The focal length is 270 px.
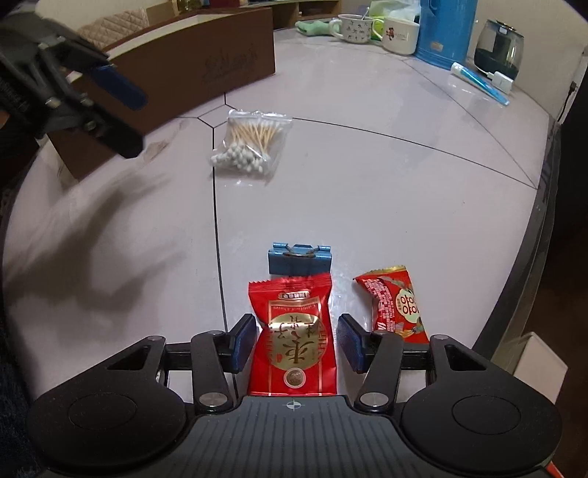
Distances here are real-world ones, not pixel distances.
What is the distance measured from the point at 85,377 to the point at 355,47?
2.263 ft

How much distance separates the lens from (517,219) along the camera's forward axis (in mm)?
214

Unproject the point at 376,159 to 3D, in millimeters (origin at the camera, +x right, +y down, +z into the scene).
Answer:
(83, -96, 254)

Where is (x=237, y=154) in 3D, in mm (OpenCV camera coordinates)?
(-50, -90, 232)

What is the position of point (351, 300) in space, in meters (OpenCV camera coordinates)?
(0.039, 0.030, 0.179)

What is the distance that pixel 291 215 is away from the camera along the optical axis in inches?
8.58

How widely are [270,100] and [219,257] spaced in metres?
0.244

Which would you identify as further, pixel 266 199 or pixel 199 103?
pixel 199 103

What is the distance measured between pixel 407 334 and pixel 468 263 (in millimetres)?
97

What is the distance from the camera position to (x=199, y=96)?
319mm

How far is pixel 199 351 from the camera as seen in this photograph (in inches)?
3.10

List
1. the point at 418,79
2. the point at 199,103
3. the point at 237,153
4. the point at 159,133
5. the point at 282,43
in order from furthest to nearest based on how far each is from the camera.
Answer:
the point at 282,43, the point at 418,79, the point at 199,103, the point at 159,133, the point at 237,153

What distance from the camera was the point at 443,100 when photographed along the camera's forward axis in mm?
340

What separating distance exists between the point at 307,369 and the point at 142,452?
0.098 m

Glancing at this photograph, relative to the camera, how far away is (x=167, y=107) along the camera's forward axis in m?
0.297

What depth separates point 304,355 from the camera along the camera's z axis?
128mm

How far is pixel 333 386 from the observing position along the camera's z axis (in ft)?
0.403

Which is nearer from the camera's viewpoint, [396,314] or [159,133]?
[396,314]

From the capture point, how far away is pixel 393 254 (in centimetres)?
19.7

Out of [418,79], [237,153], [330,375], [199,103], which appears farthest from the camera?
[418,79]

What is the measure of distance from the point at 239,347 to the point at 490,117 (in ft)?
1.625

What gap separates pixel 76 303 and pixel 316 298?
20.3 centimetres

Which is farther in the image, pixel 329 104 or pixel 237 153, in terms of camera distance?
pixel 329 104
